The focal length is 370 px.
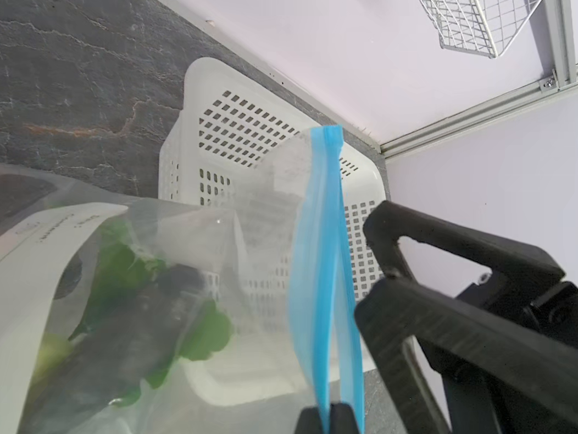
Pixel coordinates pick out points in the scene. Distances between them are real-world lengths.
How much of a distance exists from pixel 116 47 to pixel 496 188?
28.51 inches

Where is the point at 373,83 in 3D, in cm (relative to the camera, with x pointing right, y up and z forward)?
(16.1, 23.4, 68.5)

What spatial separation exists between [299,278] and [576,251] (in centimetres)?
77.5

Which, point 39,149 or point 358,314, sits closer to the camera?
point 358,314

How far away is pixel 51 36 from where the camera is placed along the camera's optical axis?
1.108 ft

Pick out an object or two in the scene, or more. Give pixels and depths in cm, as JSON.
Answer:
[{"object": "light-blue zipper", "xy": [323, 264], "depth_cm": 9.6}]

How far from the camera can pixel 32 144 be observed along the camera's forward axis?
306 mm

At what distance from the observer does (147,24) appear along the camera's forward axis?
0.42 m

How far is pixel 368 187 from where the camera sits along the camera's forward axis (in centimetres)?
54.9

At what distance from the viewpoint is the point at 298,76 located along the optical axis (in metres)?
0.65

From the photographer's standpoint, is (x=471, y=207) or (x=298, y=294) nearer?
(x=298, y=294)

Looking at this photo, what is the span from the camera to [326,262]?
9.6cm

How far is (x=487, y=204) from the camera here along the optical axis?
0.76 metres

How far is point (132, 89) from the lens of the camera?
38.7 centimetres

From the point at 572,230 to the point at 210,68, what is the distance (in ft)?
2.32

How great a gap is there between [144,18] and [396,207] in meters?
0.39

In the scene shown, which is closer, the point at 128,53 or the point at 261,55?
the point at 128,53

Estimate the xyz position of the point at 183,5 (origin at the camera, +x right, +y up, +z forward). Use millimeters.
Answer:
(-130, 250, 482)
